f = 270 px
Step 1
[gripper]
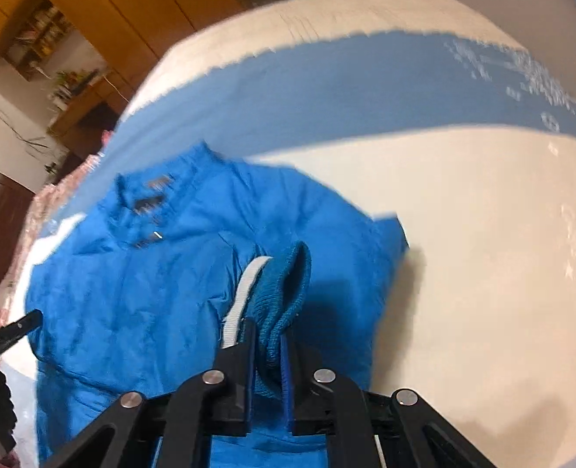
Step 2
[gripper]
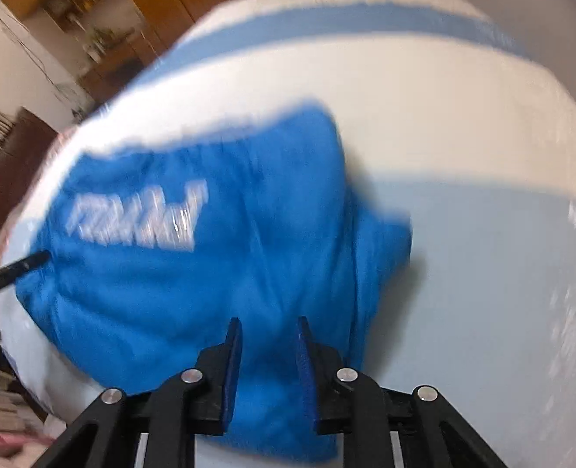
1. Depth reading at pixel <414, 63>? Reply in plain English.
It's about 29.4 cm away.
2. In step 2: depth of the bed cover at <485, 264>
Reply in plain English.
Close to 15.9 cm.
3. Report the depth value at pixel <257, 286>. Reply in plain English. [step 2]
It's 14.6 cm away.
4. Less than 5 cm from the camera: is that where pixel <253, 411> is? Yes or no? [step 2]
no
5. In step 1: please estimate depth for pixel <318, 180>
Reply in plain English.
25.1 cm or so.
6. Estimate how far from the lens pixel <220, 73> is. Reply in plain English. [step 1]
The camera is 45.0 cm from pixel <220, 73>.
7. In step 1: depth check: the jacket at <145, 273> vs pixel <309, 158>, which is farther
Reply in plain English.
My answer is pixel <309, 158>.
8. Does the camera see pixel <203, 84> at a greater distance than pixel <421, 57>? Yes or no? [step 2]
yes
